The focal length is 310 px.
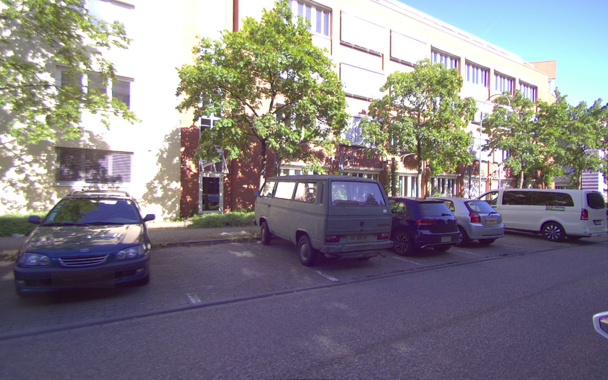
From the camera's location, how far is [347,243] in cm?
623

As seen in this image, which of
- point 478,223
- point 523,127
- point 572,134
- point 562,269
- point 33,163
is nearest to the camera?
point 562,269

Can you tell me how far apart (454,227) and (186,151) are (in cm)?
1378

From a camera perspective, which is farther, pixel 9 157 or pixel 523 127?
pixel 523 127

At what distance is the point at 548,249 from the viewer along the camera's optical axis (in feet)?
30.5

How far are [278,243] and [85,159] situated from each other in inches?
543

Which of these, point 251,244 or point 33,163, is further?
point 33,163

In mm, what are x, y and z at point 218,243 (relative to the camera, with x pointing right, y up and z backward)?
(-2419, -1349, -8597)

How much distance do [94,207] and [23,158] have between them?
9096 millimetres

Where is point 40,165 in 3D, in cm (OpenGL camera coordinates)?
(-1118, 109, -1312)

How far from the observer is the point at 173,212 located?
15760 millimetres

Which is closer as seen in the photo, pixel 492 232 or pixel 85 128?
pixel 492 232

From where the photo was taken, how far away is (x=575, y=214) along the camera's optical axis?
1078 cm

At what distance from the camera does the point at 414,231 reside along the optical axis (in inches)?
299

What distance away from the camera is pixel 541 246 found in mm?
9675

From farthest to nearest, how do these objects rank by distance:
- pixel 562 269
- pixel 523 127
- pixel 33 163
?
pixel 523 127, pixel 33 163, pixel 562 269

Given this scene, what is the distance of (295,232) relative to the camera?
23.2ft

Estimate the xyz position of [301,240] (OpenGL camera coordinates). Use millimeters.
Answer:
(-103, -1031, -6929)

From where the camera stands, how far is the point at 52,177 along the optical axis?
1344cm

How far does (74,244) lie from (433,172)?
80.5 ft

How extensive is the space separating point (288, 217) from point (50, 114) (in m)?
10.8

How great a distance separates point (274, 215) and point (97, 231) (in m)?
3.97

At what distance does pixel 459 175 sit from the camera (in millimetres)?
27867
